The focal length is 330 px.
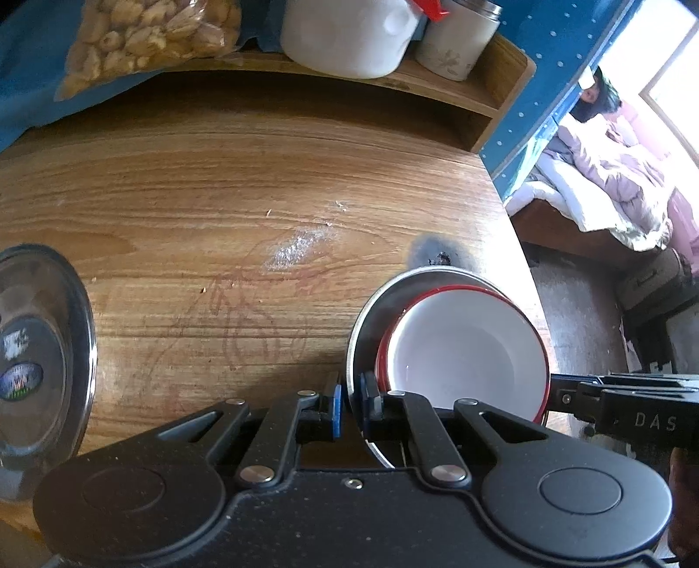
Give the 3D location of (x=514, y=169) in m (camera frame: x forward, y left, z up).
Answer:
(0.446, -0.259, 0.208)

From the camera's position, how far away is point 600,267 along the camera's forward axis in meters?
1.597

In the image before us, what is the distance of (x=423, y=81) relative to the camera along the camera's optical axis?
0.871 ft

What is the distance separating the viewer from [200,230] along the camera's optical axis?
0.210 metres

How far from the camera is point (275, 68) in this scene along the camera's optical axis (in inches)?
9.05

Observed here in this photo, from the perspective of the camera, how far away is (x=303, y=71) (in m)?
0.235

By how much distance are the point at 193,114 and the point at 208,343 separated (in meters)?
0.239

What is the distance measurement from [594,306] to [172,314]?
74.52 inches

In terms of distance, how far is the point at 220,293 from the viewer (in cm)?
19.5

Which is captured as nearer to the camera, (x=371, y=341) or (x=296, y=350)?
(x=371, y=341)

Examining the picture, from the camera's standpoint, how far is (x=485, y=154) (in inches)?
17.53

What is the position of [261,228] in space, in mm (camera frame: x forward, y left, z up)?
(224, 65, 51)

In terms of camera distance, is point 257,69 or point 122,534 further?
point 257,69

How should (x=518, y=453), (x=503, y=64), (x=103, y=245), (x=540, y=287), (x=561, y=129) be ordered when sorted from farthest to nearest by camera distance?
(x=540, y=287) → (x=561, y=129) → (x=503, y=64) → (x=103, y=245) → (x=518, y=453)

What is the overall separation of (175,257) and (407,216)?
0.183 m

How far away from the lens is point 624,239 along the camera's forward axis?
3.518ft

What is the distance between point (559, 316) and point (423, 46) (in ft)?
4.656

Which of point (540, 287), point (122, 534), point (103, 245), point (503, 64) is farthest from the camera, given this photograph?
point (540, 287)

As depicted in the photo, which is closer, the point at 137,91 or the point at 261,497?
the point at 261,497

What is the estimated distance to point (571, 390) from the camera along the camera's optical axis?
0.453ft

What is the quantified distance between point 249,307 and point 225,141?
0.165 metres

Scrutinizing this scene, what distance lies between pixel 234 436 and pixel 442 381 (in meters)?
0.107

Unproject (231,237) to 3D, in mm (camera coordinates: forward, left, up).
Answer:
(214, 84, 44)
